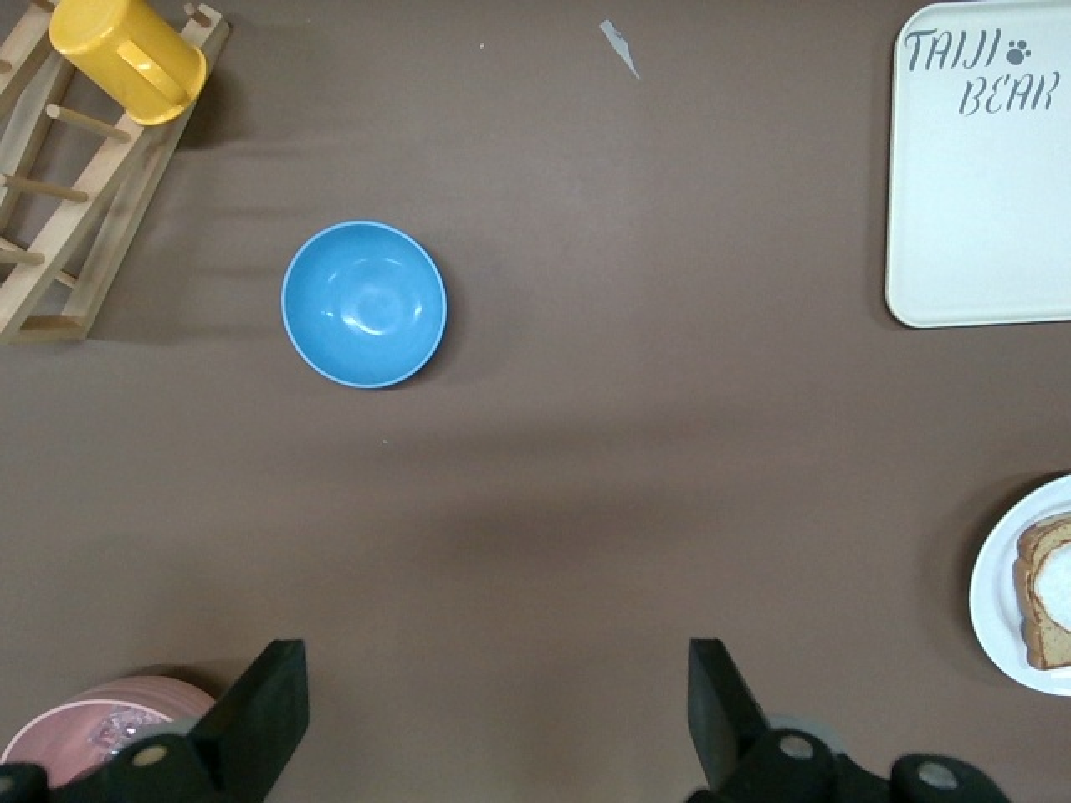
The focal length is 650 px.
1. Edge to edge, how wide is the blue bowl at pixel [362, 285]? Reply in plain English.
Somewhere near 13.4 cm.
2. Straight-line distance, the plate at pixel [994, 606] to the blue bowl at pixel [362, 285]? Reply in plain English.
The distance is about 66.0 cm.
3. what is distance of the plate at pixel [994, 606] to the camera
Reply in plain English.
It's 61.2 cm away.
